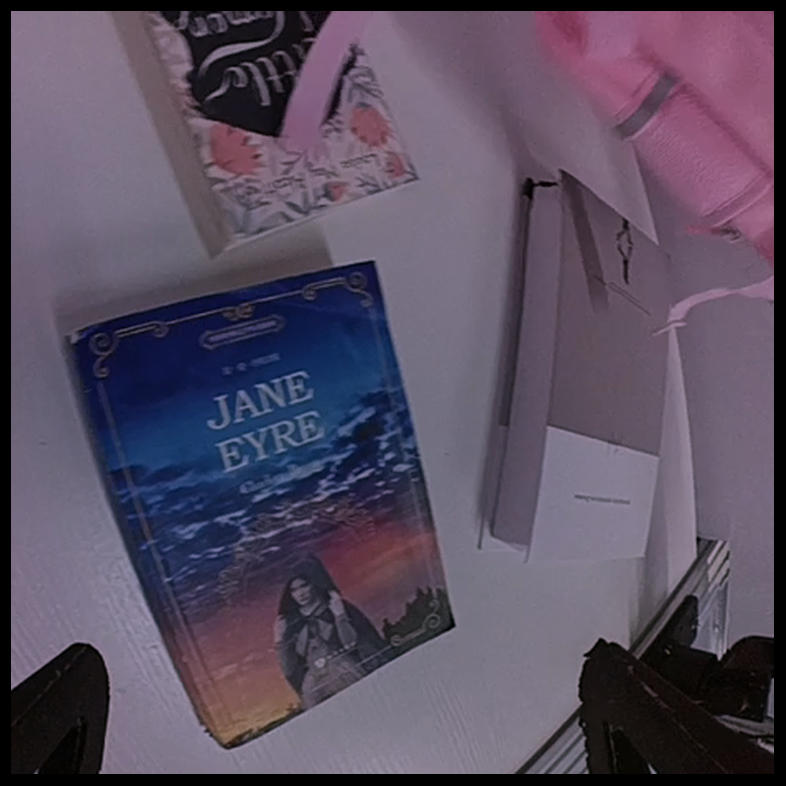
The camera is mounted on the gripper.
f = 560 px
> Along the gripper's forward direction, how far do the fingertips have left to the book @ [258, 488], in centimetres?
14.0 cm
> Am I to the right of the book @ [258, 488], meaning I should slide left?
yep
